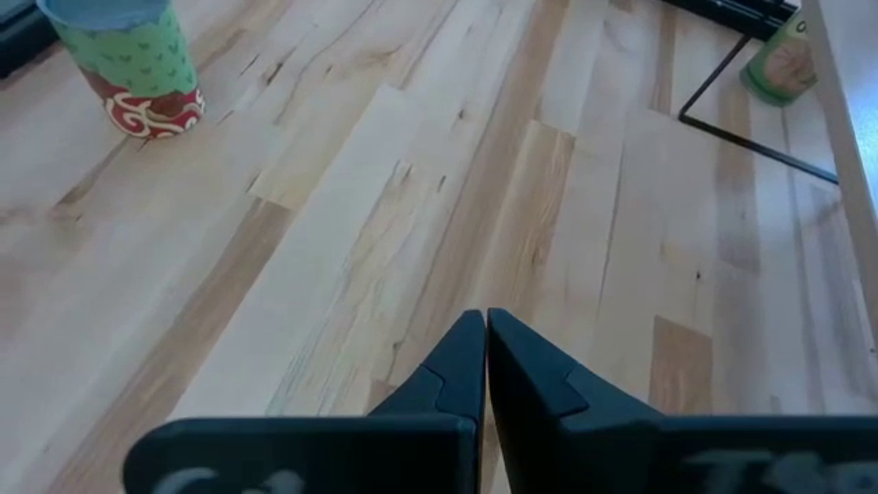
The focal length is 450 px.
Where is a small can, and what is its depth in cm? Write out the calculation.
Pixel: (778, 76)
Endpoints: (766, 42), (811, 87)
Span in pixels = √((811 - 766)² + (87 - 42)²) = 64 px
Real span ≈ 6.7 cm
Depth = focal length × real span / span in pixels = 450 × 6.7 / 64 = 47.1 cm
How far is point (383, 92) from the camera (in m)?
0.38
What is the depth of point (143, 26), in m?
0.25
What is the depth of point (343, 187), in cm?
32.4
